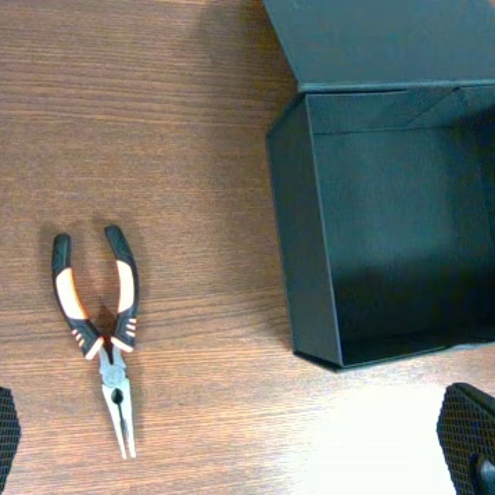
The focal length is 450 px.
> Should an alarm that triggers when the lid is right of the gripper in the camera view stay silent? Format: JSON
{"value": "no"}
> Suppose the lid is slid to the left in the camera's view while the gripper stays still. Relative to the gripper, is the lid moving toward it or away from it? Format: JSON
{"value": "toward it"}
